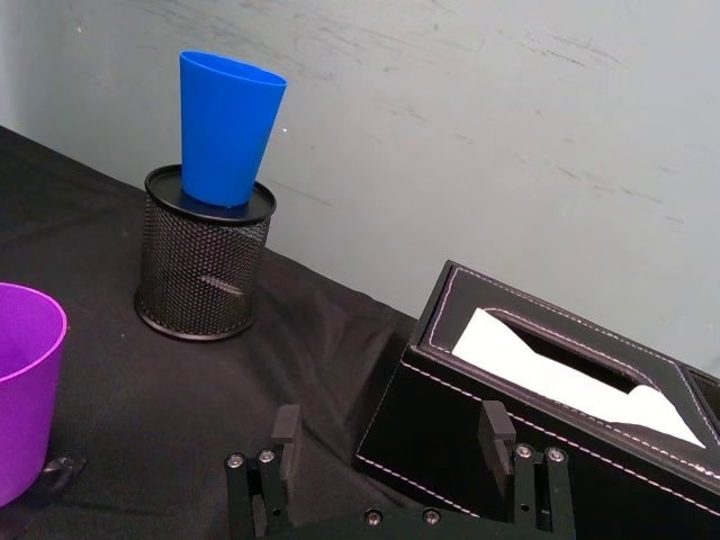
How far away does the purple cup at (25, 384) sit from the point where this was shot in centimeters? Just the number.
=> 15.4
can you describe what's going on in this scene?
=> a blue cup sits on an upside-down black mesh holder, with part of a purple cup at the left edge. a black stitched tissue box with white tissue poking out is on the right. everything rests on dark cloth in front of a scuffed grey wall, with gripper fingers at the bottom.
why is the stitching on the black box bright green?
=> the stitching isn't bright green, it's a pale pinkish white.
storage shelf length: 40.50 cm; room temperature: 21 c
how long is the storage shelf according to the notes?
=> 40.50 cm
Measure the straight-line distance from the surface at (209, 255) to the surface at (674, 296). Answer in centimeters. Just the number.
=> 65.3
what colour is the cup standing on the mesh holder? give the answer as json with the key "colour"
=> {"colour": "blue"}
